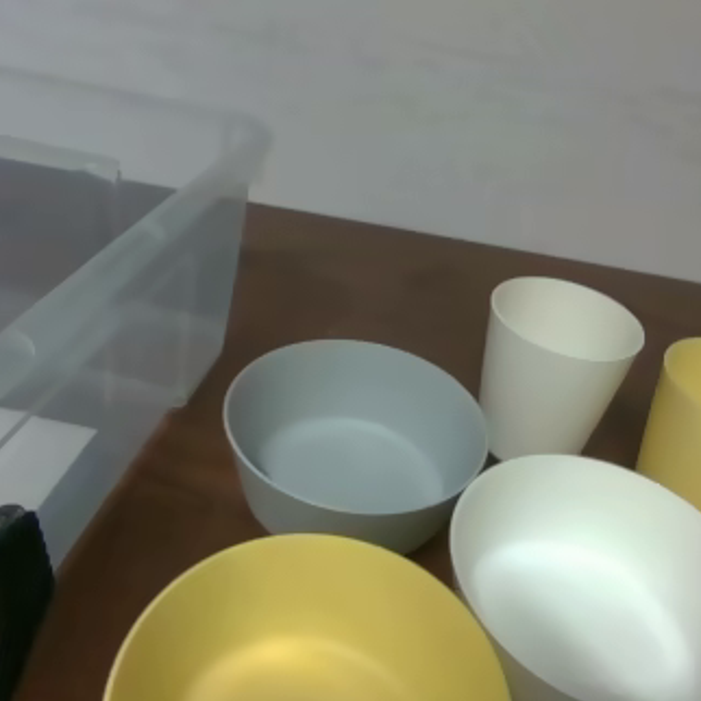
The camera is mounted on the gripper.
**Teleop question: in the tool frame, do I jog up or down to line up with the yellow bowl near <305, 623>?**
Down

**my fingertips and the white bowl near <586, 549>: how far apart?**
254 millimeters

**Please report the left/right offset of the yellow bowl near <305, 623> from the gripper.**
Left 26 millimeters

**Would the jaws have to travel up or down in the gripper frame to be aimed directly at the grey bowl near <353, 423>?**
Down

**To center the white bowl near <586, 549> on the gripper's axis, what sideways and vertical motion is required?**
Right 95 millimeters, down 158 millimeters

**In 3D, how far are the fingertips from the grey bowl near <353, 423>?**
287 millimeters

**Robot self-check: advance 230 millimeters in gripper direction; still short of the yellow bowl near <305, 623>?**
No

